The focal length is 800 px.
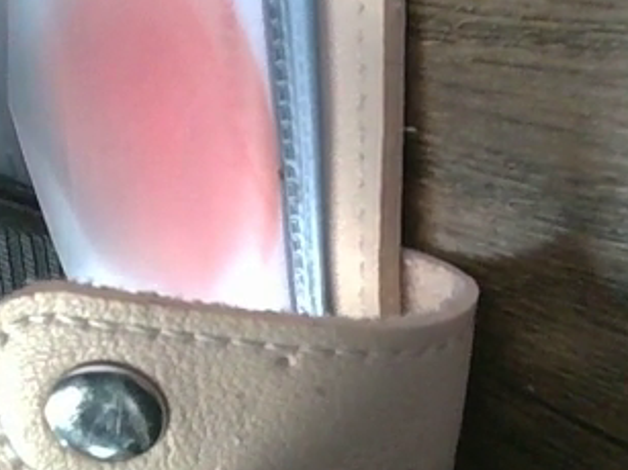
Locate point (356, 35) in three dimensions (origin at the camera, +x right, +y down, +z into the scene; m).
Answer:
(0.004, -0.019, 0.077)

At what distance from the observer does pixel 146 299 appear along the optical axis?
6.7 centimetres

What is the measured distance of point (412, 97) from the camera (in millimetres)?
79

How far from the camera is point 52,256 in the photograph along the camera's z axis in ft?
0.400

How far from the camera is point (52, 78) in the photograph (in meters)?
0.115

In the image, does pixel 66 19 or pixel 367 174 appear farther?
pixel 66 19

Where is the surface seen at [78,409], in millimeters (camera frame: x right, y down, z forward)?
(-20, 15, 69)

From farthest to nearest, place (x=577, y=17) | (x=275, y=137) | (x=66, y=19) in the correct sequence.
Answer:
(x=66, y=19)
(x=275, y=137)
(x=577, y=17)

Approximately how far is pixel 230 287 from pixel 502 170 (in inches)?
1.52

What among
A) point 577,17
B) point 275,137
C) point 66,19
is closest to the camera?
point 577,17

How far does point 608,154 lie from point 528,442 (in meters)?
0.032

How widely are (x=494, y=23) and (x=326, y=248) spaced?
1.19 inches

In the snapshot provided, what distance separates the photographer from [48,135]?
118 mm

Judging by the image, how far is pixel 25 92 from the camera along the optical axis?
0.399 feet

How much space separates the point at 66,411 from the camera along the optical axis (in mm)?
69

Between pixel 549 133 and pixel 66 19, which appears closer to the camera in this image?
pixel 549 133

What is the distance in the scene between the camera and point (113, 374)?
67mm

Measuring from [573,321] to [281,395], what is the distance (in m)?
0.027

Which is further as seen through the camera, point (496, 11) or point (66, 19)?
point (66, 19)

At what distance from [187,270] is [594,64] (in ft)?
0.191

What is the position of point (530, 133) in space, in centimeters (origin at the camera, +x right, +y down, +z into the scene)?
(1.9, -0.9, 6.9)

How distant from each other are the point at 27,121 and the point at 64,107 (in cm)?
1.3

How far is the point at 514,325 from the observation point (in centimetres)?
7.7
